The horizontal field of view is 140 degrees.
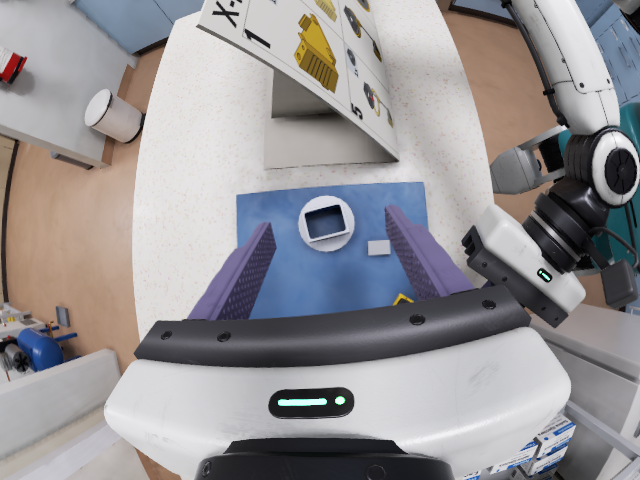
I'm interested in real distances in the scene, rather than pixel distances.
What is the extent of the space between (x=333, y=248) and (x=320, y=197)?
0.221ft

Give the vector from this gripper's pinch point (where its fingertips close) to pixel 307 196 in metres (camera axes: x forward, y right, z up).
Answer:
(0.134, -0.024, 0.047)

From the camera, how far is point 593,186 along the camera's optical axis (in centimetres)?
11.3

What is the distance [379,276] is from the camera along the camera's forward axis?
1.074 ft

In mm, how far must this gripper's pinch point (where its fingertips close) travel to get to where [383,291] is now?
159

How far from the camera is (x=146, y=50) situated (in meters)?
1.399

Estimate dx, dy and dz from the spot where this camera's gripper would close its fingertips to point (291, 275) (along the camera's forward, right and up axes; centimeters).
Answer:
(13.1, -4.4, -5.6)

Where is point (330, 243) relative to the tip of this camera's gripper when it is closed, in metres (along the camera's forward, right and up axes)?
(0.120, 0.006, -0.014)

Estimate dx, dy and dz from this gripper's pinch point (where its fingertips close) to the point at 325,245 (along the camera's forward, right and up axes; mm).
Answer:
(121, 0, -17)

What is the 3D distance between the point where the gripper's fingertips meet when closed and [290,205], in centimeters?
14.7

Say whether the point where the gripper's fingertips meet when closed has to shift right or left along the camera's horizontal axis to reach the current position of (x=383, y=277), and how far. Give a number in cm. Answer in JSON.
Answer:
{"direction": "right", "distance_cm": 7.4}

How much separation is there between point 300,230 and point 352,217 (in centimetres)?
6.8

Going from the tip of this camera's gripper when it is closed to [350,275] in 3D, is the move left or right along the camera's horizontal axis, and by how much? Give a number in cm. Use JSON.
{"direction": "right", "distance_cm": 3.2}

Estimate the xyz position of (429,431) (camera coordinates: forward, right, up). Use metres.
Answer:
(0.038, 0.021, -0.037)

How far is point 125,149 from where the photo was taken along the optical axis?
4.475 feet

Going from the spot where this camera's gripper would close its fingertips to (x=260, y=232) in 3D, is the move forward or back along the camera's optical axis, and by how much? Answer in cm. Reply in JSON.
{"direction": "back", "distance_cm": 2.1}

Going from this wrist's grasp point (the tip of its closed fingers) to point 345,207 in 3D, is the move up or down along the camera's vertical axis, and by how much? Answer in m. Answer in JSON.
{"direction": "up", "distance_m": 0.031}

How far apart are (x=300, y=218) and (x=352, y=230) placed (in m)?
0.068

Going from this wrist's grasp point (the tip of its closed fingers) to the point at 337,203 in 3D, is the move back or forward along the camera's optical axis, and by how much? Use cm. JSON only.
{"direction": "forward", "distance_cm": 10.2}

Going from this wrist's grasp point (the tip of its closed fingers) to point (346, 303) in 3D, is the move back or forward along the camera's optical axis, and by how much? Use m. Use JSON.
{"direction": "forward", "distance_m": 0.122}
